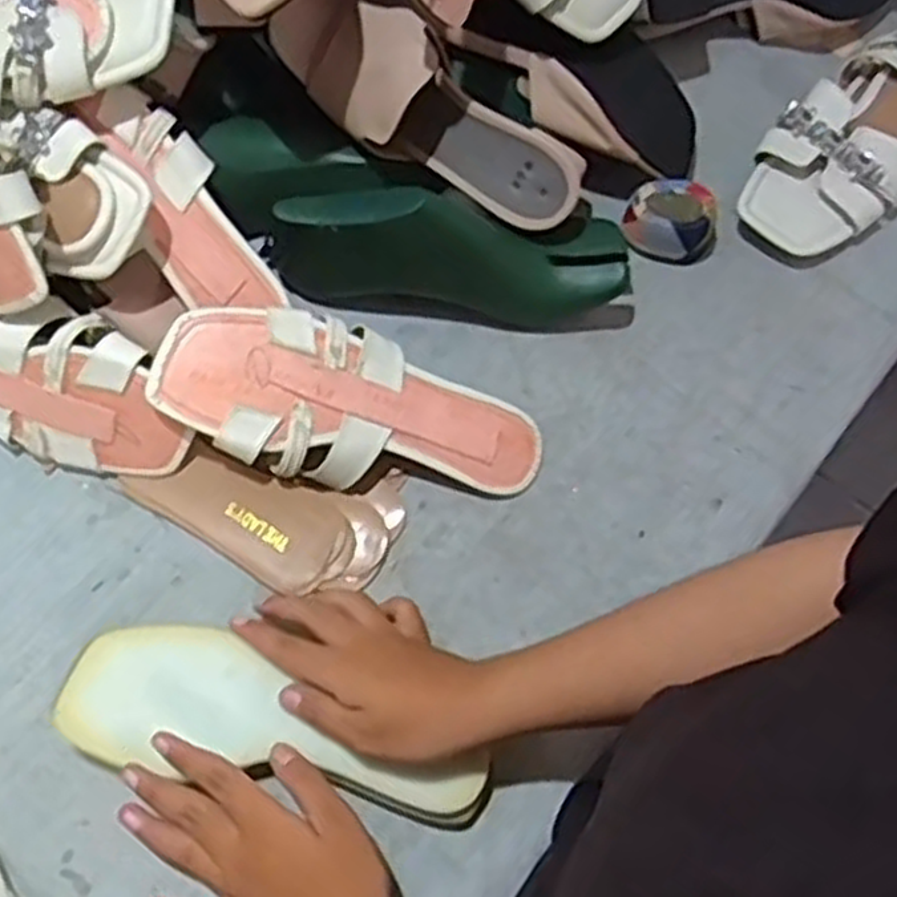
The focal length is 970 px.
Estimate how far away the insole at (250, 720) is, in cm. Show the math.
Endpoints: (66, 680), (491, 758)
Real span ≈ 23.8 cm
Span in pixels = √((491 − 66)² + (758 − 680)²) = 432 px
Distance from the camera = focal length × real span / span in pixels = 970 × 23.8 / 432 = 53.4 cm
